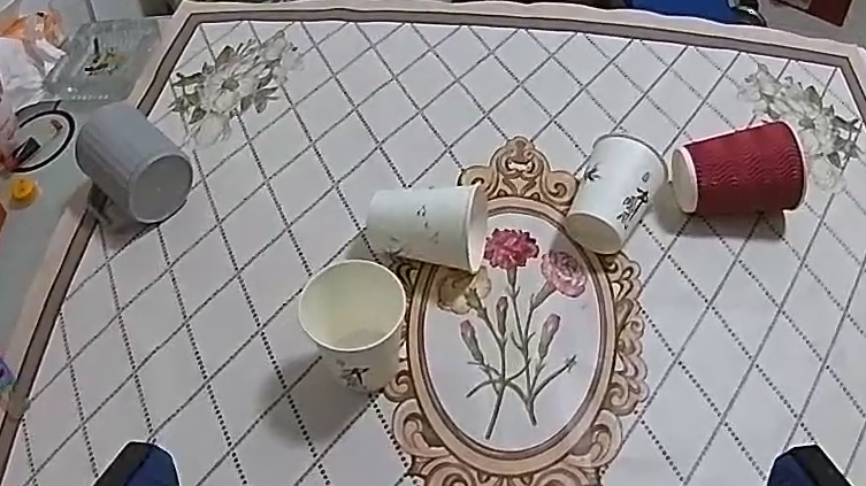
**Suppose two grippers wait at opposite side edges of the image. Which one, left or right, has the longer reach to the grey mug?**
right

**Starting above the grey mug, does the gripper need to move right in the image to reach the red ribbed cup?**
yes

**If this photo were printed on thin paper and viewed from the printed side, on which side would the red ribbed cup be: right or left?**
right

